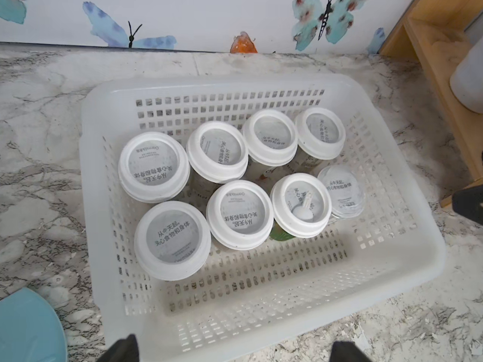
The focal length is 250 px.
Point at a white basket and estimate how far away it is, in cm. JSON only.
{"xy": [260, 295], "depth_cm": 31.4}
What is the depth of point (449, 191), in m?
0.472
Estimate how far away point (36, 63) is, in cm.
36.5
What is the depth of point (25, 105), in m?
0.339
